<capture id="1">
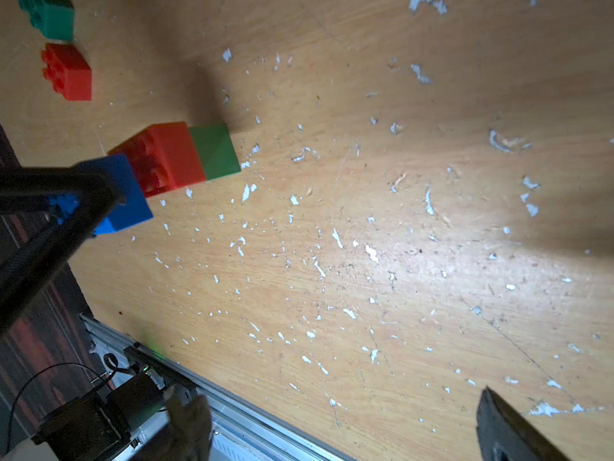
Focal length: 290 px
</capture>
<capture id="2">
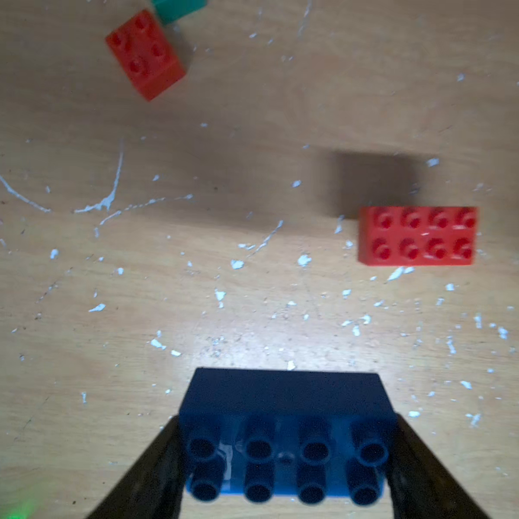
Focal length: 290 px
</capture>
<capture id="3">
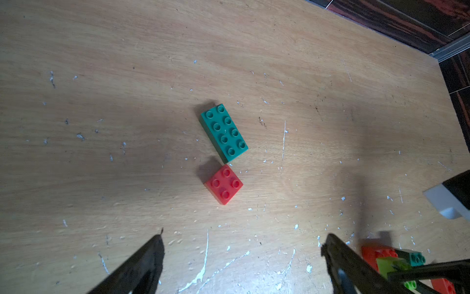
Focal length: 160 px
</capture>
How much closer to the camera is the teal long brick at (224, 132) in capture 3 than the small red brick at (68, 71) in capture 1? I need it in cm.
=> 4.9 cm
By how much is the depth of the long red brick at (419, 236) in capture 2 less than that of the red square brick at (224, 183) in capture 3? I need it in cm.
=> 2.9 cm
